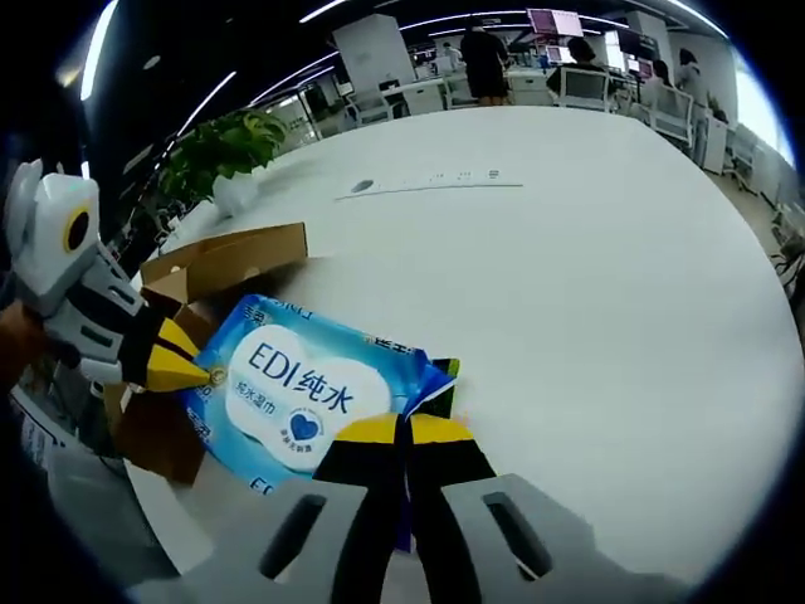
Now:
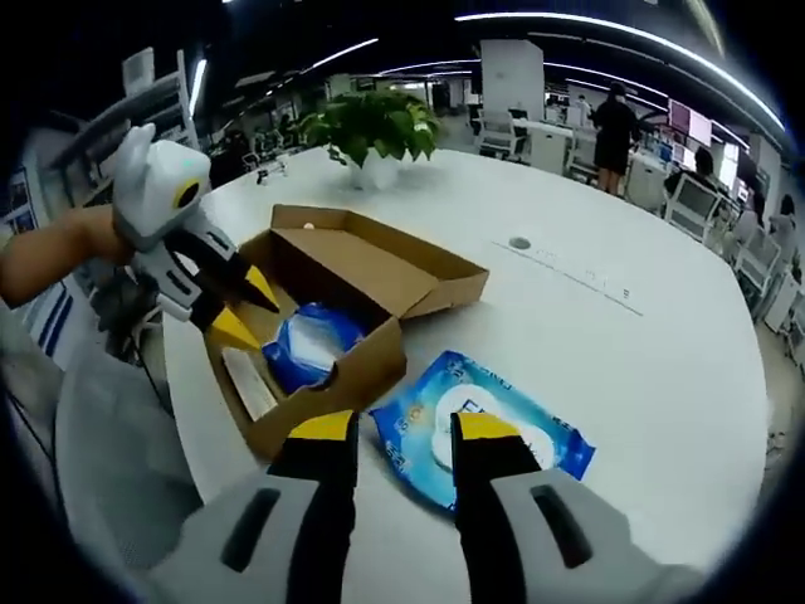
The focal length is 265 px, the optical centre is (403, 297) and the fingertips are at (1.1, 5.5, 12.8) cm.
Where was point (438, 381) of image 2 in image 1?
[238, 334]
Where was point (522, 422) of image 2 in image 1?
[331, 356]
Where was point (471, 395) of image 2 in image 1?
[266, 338]
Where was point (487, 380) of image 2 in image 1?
[287, 315]
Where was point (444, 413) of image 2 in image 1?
[237, 367]
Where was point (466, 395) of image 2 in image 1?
[260, 339]
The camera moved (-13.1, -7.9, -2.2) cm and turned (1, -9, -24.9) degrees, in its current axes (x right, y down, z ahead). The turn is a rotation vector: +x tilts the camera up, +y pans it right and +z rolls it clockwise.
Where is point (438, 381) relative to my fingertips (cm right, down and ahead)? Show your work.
In image 1: (238, 334)
Lens distortion: too large to triangulate
Depth ~ 22.3 cm
Right of the camera ~ 3.1 cm
Down from the camera ~ 7.4 cm
Offset = (right, down, depth) - fingertips = (3.1, 7.4, 22.3) - (1.1, 5.5, 12.8) = (2.0, 1.9, 9.5) cm
Between the fingers? no
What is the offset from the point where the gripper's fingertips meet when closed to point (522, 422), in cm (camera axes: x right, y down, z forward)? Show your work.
In image 1: (331, 356)
Lens distortion: too large to triangulate
Depth ~ 18.5 cm
Right of the camera ~ 9.8 cm
Down from the camera ~ 10.2 cm
Offset = (right, down, depth) - fingertips = (9.8, 10.2, 18.5) - (1.1, 5.5, 12.8) = (8.7, 4.7, 5.7) cm
Between the fingers? no
